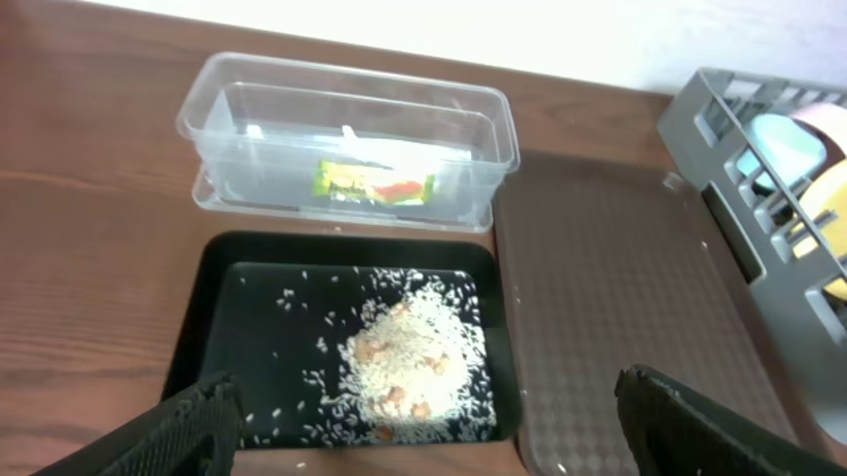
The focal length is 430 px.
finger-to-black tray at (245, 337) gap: 327 millimetres
